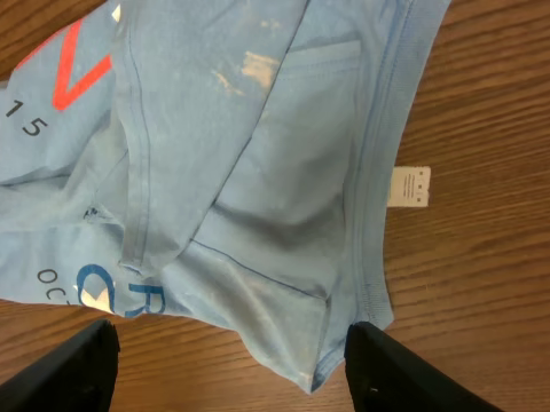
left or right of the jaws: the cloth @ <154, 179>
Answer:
left
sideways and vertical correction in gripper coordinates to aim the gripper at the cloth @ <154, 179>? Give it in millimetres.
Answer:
left by 54 mm, down by 20 mm
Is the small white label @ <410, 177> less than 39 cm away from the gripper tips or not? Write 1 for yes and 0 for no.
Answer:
1
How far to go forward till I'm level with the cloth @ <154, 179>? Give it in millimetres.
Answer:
171 mm
